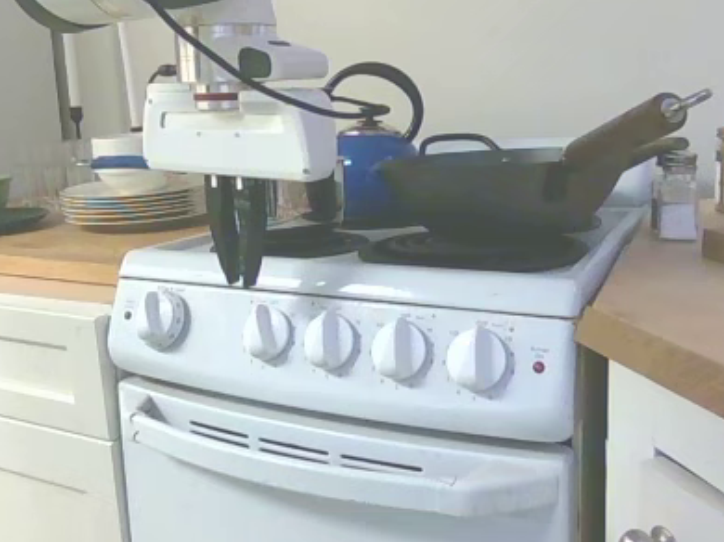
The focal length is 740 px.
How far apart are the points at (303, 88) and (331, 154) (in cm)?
5.7
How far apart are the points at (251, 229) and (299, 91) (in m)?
0.134
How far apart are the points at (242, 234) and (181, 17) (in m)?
0.187
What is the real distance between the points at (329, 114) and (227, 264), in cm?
16.8
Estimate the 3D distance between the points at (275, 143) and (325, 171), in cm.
4.6
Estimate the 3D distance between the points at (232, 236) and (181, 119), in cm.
11.3
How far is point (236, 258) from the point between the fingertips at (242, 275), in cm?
1.6
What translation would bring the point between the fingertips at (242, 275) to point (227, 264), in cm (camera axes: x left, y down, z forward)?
1.2, -1.1, -0.7
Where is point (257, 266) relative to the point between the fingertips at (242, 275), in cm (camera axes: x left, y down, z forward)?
-1.4, -0.9, -0.6
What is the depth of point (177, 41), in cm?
60.6
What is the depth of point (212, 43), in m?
0.584
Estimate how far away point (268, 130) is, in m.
0.592
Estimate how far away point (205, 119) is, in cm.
63.5
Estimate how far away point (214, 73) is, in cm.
58.7
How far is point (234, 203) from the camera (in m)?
0.635
